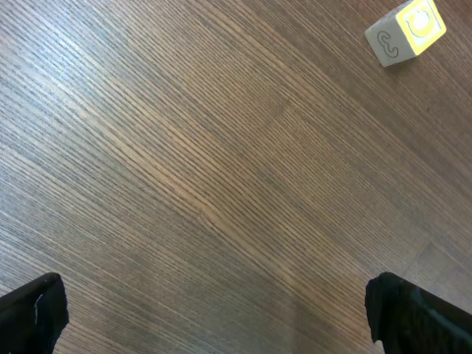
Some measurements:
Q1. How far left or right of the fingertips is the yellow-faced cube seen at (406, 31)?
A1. Right by 11.8 cm.

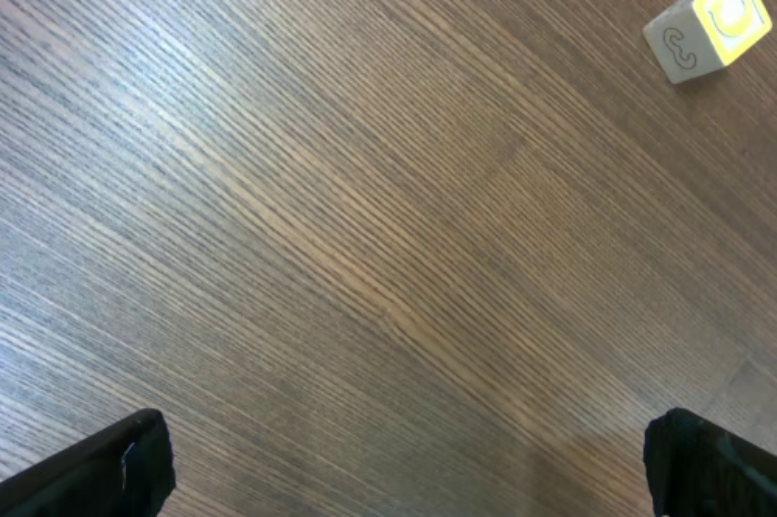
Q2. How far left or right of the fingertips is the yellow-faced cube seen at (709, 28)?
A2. Right by 11.6 cm.

